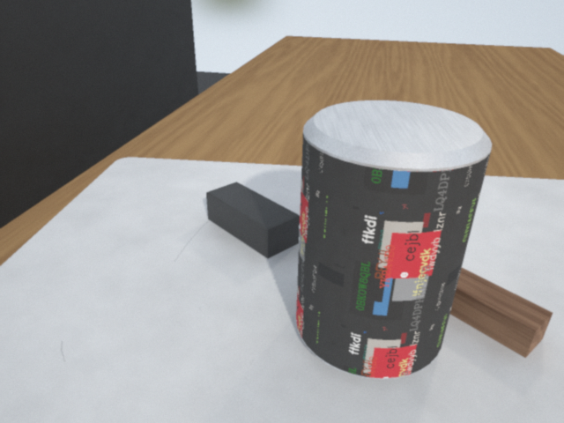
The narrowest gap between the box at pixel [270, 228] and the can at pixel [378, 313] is 43 millimeters.
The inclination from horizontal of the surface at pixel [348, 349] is 90 degrees.
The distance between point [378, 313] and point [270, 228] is 110 millimeters.
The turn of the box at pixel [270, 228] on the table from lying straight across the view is 48 degrees.
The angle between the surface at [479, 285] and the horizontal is 0 degrees.
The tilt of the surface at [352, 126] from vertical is 90 degrees.
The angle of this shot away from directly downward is 61 degrees.
